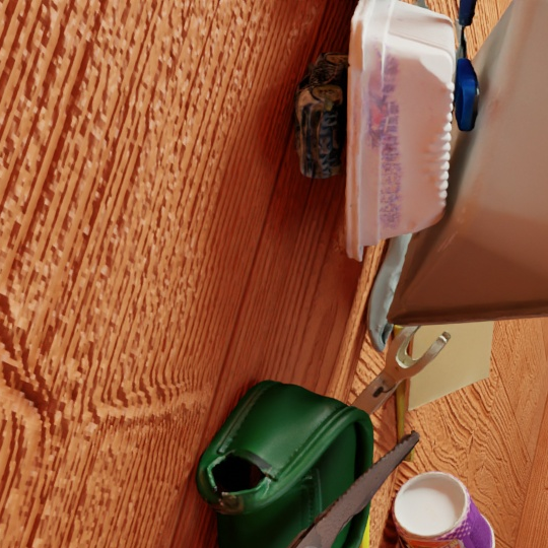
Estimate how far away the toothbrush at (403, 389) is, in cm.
91.5
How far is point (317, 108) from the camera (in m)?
0.518
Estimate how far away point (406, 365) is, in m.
0.749
